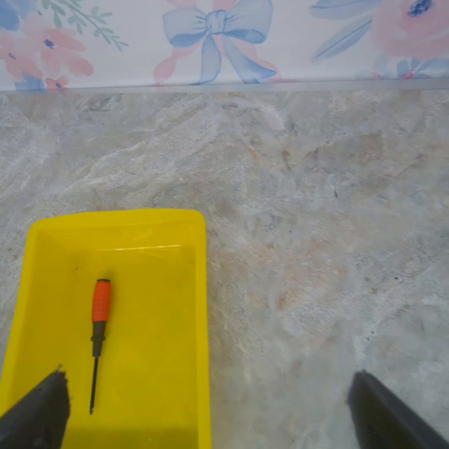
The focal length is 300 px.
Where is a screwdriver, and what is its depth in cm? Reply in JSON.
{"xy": [104, 286], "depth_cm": 33.8}
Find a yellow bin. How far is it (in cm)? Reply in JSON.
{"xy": [142, 439], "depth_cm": 29.3}
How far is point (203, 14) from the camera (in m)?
0.382
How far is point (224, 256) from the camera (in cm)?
35.5
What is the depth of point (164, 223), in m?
0.303
